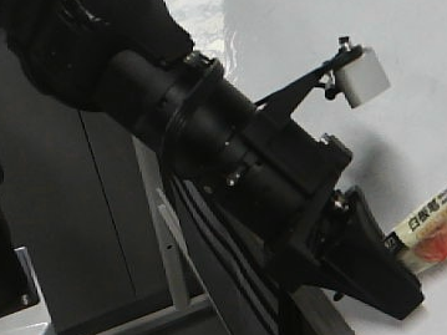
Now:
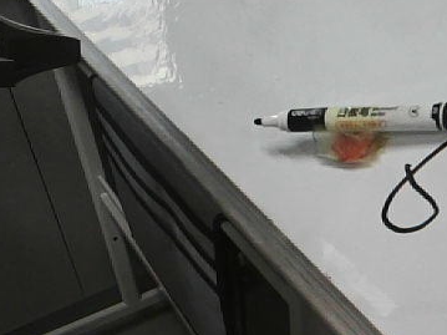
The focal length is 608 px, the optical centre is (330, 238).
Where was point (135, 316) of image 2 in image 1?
[183, 319]
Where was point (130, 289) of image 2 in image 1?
[180, 294]
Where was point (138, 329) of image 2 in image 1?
[186, 331]
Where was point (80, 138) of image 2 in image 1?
[143, 152]
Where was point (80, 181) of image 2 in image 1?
[140, 190]
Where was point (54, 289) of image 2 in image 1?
[108, 291]
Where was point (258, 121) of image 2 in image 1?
hidden
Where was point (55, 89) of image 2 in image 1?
hidden
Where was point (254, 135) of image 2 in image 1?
hidden
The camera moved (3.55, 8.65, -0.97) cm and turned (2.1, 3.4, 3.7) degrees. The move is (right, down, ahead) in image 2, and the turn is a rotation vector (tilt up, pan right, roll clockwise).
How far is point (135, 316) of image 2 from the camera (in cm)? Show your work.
Match in image 1: (183, 319)
Lens distortion: small
Without the rotation = (183, 319) rotated by (-2.1, -3.4, -3.7) degrees = (150, 354)
Shift in y = 354 - 316 = 38 px
Pixels from centre = 354 - 238 = 116 px
Depth = (focal length * move down - pixels from centre * move ahead) / shift = (608 * 8.65 - 116 * (-0.97)) / 38 = (5259.2 - (-112.52)) / 38 = 5371.72 / 38 = 141.4 cm
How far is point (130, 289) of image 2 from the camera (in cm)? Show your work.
Match in image 1: (180, 294)
Lens distortion: small
Without the rotation = (180, 294) rotated by (-2.1, -3.4, -3.7) degrees = (145, 329)
Shift in y = 329 - 289 = 40 px
Pixels from centre = 329 - 238 = 91 px
Depth = (focal length * move down - pixels from centre * move ahead) / shift = (608 * 8.65 - 91 * (-0.97)) / 40 = (5259.2 - (-88.27)) / 40 = 5347.47 / 40 = 133.7 cm
